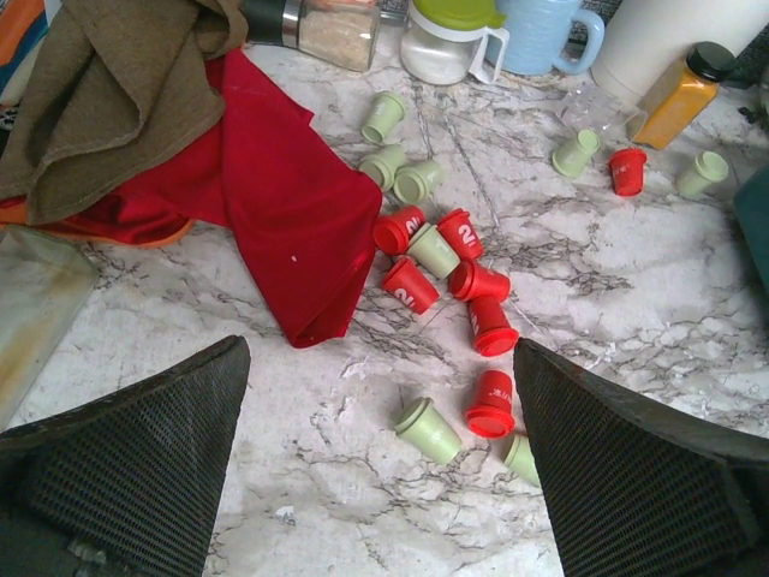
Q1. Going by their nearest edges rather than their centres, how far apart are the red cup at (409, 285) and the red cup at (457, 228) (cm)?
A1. 4 cm

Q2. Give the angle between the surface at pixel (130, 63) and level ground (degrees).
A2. 16°

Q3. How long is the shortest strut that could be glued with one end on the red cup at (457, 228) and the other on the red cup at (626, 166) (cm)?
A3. 18 cm

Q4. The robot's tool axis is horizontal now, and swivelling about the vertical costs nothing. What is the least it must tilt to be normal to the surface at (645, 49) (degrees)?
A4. 4°

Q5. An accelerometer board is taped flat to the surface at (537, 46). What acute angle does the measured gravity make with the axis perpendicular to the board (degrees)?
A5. 87°

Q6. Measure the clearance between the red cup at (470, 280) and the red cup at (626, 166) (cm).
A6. 19 cm

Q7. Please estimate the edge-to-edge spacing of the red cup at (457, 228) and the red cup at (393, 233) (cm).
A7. 1 cm

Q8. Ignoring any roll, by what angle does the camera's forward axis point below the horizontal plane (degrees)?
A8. 62°

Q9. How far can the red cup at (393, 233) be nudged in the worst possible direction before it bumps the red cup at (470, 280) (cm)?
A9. 4 cm

